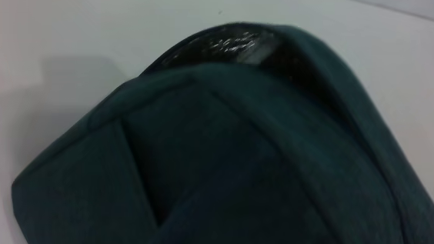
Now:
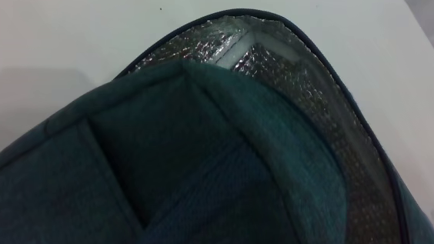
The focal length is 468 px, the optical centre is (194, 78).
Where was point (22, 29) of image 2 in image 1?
[100, 18]
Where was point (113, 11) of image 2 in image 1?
[178, 10]
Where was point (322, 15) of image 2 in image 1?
[368, 36]
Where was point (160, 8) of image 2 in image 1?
[219, 13]
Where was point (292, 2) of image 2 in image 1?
[341, 21]
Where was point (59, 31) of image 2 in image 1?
[131, 23]
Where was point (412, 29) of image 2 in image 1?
out of view
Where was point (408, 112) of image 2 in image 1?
out of view
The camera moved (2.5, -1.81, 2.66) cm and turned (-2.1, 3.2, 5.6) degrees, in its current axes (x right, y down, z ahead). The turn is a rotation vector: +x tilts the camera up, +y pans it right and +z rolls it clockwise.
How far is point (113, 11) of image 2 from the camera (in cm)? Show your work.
Match in image 1: (178, 10)
Lens distortion: small
Corrected for the turn = (178, 10) rotated by (2.1, -3.2, -5.6) degrees = (144, -5)
Disparity in x = 144 − 113 = 31 px
Pixels from centre = 144 − 194 = -50 px
Depth = (focal length × move right − pixels from centre × move ahead) / disparity = (468 × 2.5 − (-50) × 2.66) / 31 = (1170 − (-133)) / 31 = 1303 / 31 = 42.0 cm
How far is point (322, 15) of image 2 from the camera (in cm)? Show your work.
Match in image 1: (368, 36)
Lens distortion: small
Corrected for the turn = (368, 36) rotated by (2.1, -3.2, -5.6) degrees = (334, 4)
Disparity in x = 334 − 322 = 12 px
Pixels from centre = 334 − 194 = 140 px
Depth = (focal length × move right − pixels from centre × move ahead) / disparity = (468 × 2.5 − 140 × 2.66) / 12 = (1170 − 372.4) / 12 = 797.6 / 12 = 66.5 cm
